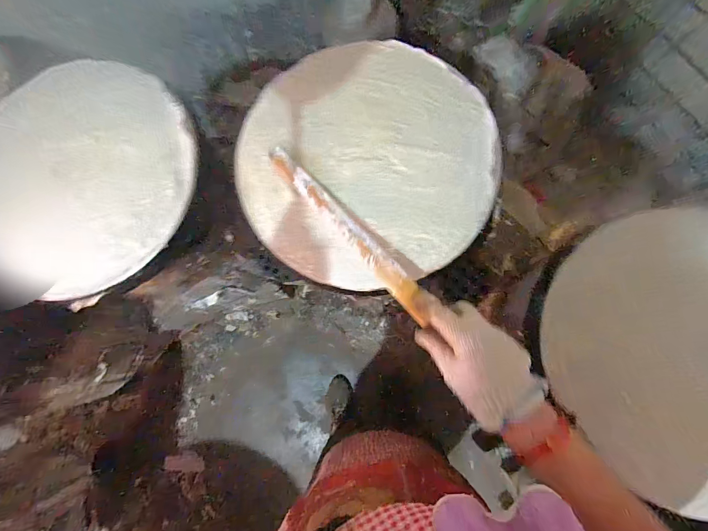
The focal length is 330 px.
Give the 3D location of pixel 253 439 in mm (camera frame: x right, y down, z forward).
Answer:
(-413, 714, 1350)

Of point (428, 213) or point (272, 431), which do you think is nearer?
point (428, 213)

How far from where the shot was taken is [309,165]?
483 millimetres

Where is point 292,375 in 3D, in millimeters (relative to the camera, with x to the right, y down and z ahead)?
(-253, 453, 1353)

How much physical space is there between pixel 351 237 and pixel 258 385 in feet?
3.74

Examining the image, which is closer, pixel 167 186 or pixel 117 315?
pixel 167 186

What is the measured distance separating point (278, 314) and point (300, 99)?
1.00 metres

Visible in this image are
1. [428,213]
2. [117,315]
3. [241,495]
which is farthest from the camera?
[241,495]

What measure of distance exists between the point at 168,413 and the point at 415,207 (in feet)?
4.40

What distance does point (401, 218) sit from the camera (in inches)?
18.49

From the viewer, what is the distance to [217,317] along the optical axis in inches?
52.92

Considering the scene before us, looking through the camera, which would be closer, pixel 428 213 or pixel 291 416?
pixel 428 213

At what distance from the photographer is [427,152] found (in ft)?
1.56

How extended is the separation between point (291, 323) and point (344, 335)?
22.9 cm

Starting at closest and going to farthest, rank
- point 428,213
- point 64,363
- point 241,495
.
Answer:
point 428,213 → point 64,363 → point 241,495

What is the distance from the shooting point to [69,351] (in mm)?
758

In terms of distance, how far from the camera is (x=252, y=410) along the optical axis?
1.36 m

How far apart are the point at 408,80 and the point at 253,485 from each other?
4.857ft

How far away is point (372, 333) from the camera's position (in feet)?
4.30

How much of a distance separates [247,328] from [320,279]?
1009 mm

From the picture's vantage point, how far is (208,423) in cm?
133.5

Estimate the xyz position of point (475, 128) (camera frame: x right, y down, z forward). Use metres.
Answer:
(0.179, -0.201, 0.483)

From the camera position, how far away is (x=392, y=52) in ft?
1.67
